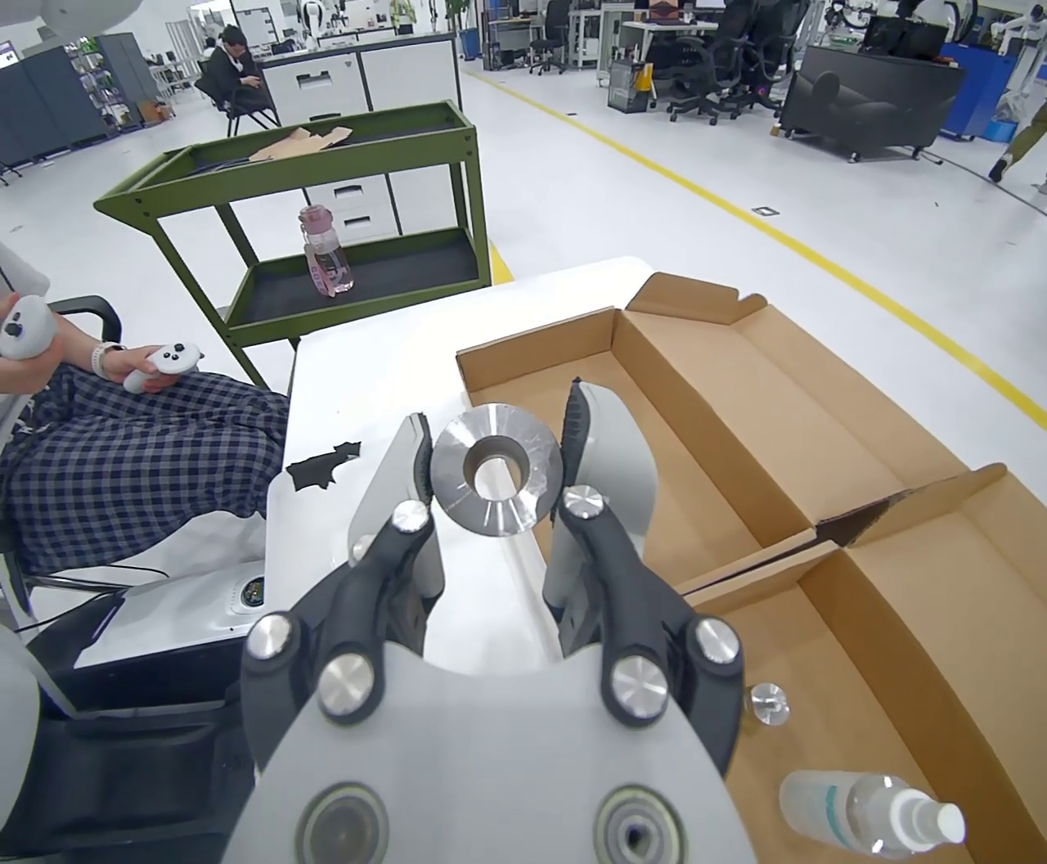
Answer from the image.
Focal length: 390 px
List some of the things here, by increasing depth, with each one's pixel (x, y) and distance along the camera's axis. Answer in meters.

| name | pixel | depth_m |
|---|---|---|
| small metal cylinder | [766, 704] | 0.230 |
| cardboard box | [895, 591] | 0.246 |
| pink water bottle | [330, 272] | 1.017 |
| green utility cart | [277, 299] | 1.029 |
| white drawer cabinet | [305, 90] | 1.351 |
| white drawer cabinet | [405, 75] | 1.414 |
| white drawer cabinet | [361, 208] | 1.775 |
| black office chair | [768, 59] | 2.743 |
| black office chair | [710, 87] | 2.920 |
| black office chair | [234, 116] | 3.272 |
| black office chair | [551, 49] | 4.459 |

